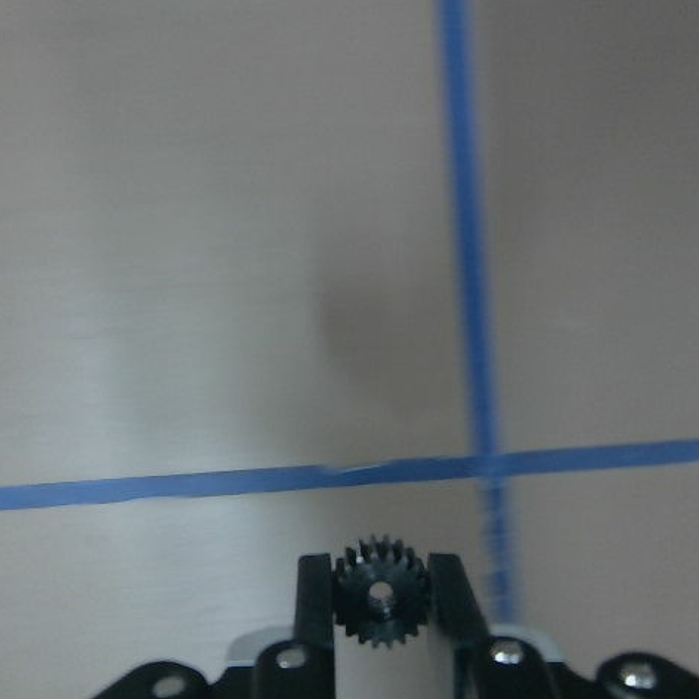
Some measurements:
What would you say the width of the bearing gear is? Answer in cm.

1.9 centimeters.

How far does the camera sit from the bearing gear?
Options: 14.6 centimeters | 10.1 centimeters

14.6 centimeters

